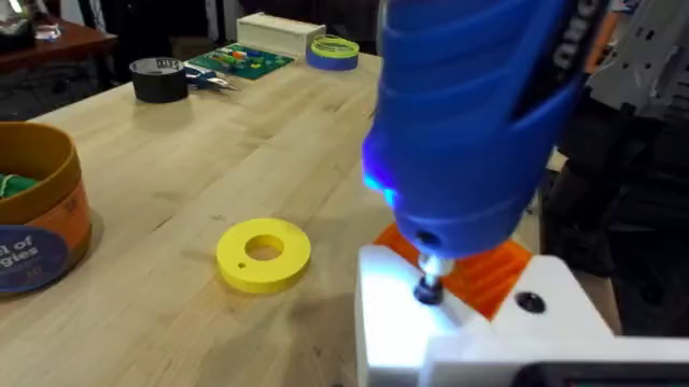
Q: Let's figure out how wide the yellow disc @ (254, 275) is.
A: 3.4 inches.
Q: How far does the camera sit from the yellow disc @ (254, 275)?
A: 13.6 inches.
